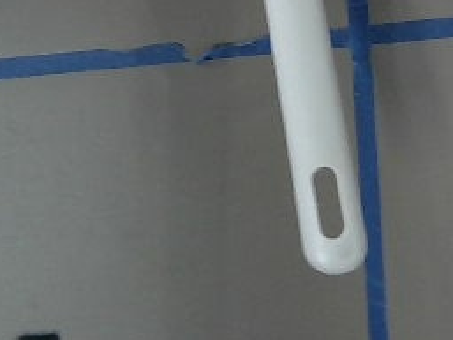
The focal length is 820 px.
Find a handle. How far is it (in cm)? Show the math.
Location: (309, 104)
Opposite edges: (285, 123), (342, 115)
Size in pixels = √((342 - 285)² + (123 - 115)²) = 58 px
True size ≈ 2.3 cm
Depth = focal length · true size / size in pixels = 820 · 2.3 / 58 = 32.5 cm
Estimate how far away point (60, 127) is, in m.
0.393
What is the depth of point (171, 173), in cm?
40.0
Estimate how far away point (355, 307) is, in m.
0.419
